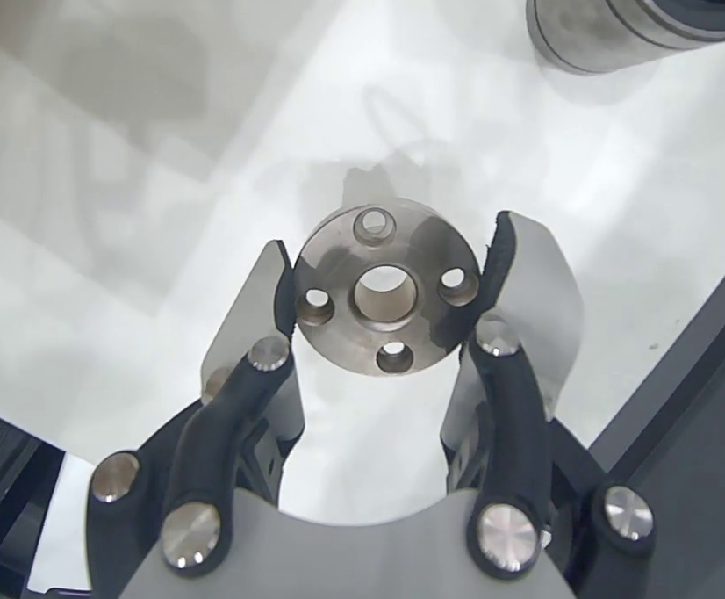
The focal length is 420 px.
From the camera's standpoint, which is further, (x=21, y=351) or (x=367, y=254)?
(x=21, y=351)

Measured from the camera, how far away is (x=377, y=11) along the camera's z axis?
154 millimetres

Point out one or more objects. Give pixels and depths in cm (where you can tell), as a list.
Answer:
- metal flange [426,317]: 11.5 cm
- linear bearing [610,2]

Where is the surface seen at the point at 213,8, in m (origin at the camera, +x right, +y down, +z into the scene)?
(-0.063, -0.119, 0.156)

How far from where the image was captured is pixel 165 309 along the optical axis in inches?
8.12

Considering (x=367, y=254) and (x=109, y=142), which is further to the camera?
(x=109, y=142)

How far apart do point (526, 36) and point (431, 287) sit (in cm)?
12.2

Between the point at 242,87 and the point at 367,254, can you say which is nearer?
the point at 367,254

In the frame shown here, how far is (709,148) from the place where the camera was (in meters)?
0.17

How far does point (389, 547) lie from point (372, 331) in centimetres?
5.9

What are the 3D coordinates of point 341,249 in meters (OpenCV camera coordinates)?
(-0.006, -0.013, 0.110)

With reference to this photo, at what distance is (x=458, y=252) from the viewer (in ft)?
0.35

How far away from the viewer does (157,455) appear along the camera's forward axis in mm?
79

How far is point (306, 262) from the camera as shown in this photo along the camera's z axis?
0.11 metres

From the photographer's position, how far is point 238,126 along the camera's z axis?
173mm

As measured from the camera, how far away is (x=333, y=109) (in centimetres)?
16.9

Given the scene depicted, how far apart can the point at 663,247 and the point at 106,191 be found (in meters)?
0.26

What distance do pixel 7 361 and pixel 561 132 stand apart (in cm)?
30.0
